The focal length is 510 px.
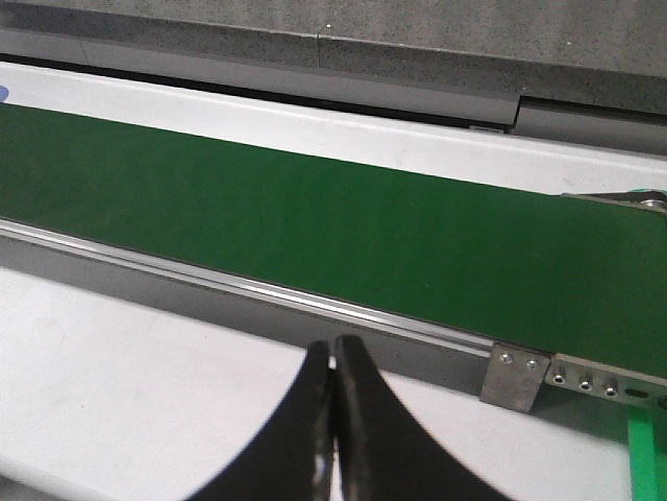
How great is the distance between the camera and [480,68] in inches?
20.57

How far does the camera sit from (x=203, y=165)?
17.51 inches

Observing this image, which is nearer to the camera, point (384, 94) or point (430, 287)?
point (430, 287)

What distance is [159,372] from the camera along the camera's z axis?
0.380 m

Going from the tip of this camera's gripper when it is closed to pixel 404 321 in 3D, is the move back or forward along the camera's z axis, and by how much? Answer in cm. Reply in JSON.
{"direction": "forward", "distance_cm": 21.3}

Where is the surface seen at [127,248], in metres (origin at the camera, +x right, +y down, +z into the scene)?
(-0.149, 0.008, 0.379)

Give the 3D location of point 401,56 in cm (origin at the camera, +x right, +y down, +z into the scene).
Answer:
(7.5, -19.0, 54.2)

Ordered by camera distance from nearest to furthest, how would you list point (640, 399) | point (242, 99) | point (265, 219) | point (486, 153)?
point (640, 399)
point (265, 219)
point (486, 153)
point (242, 99)

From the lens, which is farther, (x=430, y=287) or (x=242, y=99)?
(x=242, y=99)

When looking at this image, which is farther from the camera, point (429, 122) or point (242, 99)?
point (242, 99)

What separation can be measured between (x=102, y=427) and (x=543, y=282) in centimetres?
31.1

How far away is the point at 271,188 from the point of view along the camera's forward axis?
0.419 meters

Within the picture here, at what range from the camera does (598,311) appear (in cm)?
32.3

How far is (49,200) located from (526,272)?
37.2 centimetres

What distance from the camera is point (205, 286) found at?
1.227 feet

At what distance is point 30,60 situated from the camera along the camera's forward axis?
0.748m

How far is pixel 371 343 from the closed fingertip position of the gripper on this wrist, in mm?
270

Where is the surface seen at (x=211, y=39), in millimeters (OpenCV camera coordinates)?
(-141, -235, 611)

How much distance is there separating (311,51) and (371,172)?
0.710 ft

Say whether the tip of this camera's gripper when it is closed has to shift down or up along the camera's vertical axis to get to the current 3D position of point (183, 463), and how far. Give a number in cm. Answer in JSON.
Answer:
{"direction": "down", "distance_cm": 11.3}

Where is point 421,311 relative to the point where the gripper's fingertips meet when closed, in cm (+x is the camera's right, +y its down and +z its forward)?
(5.5, 1.5, 21.2)

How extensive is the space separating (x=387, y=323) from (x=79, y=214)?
0.255 meters

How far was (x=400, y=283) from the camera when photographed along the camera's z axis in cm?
34.6

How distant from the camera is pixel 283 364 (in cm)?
38.3

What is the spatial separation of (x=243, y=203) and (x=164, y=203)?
64mm

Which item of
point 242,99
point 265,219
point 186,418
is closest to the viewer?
point 186,418

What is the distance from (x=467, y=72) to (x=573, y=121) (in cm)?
12.7
